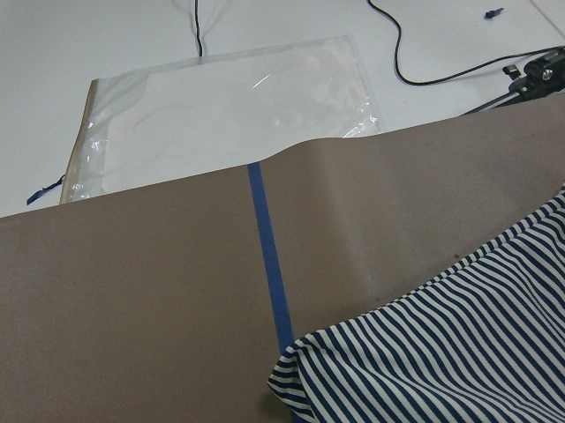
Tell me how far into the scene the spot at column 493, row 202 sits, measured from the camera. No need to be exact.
29 cm from the camera.

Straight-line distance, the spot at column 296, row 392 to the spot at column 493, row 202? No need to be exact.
Just about 19 cm.

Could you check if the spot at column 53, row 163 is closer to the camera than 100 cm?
yes

